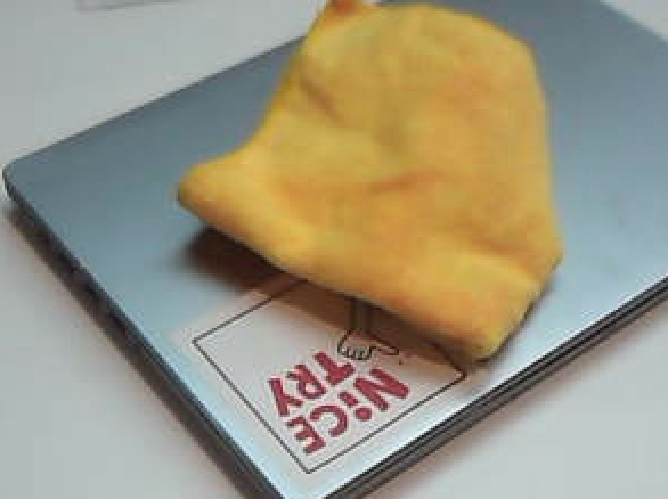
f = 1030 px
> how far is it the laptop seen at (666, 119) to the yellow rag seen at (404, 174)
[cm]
approx. 16.1 cm
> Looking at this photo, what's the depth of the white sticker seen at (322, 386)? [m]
approx. 0.385 m
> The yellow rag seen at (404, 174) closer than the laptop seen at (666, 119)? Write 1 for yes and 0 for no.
1
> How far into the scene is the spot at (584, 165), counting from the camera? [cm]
approx. 48.4 cm
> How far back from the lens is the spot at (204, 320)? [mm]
approx. 406 mm
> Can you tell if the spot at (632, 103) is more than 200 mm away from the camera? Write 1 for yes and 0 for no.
1
